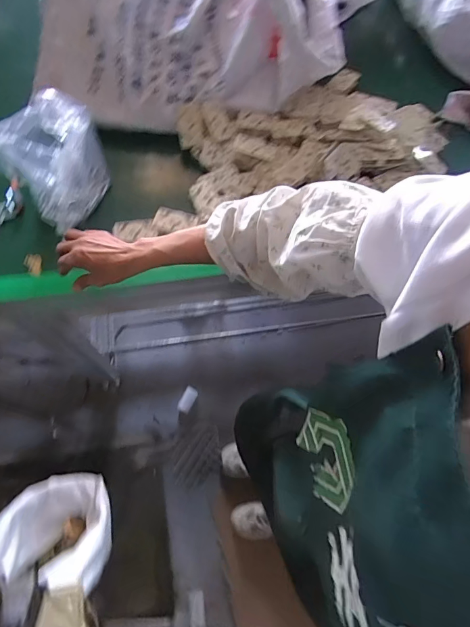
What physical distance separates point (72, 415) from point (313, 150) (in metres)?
1.156

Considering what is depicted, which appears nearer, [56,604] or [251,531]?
[56,604]

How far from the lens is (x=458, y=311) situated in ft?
0.745

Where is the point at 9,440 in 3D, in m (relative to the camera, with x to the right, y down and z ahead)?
(-0.784, 0.434, 1.274)

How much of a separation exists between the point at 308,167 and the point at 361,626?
2.068ft

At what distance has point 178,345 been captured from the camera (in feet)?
4.341

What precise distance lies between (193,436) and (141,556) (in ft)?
1.196

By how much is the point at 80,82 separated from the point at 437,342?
0.866m

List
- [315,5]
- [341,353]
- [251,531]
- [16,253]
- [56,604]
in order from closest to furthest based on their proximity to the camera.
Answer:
1. [56,604]
2. [315,5]
3. [16,253]
4. [251,531]
5. [341,353]

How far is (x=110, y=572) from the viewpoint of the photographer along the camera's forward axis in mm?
1062

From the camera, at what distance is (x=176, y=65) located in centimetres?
71.9

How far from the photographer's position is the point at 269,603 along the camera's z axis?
49.13 inches

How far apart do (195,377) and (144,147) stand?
2.785 feet

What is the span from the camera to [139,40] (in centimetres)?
70.5

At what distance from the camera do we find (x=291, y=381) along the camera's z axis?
144.9 cm

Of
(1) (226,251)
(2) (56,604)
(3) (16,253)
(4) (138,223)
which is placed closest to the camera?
(2) (56,604)

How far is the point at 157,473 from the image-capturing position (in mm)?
1338

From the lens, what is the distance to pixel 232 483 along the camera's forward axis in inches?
53.50

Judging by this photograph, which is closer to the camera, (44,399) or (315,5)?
(315,5)

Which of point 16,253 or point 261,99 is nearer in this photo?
point 261,99

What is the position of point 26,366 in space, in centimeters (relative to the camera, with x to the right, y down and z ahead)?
(-72.1, 18.0, 125.6)

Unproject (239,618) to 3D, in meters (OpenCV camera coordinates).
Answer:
(0.002, 0.888, 1.201)

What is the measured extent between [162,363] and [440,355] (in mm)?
1181
